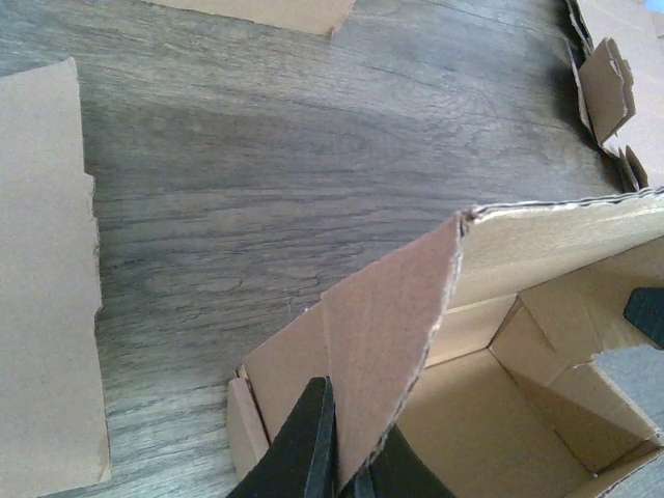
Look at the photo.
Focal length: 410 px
1. Find the distance between the surface at 517,461 and the camera. (Unit: cm) Don't use digits.
Twenty-two centimetres
2. How far away from the viewer does the surface at 493,66 sit, in cm? Don't use digits.
Thirty-nine centimetres
3. Please compare the surface at 547,180 and the surface at 397,338 and say which is nearer to the camera.
The surface at 397,338
4. Along the viewing direction, how far away is the surface at 411,101, in cm? Don't use digits.
Thirty-two centimetres
5. Next, the distance between the surface at 397,338 and the surface at 600,192. (Unit: cm) Don't use digits.
Forty-three centimetres
6. Is the surface at 600,192 less than 25 centimetres away from where the picture was taken? Yes or no?
No
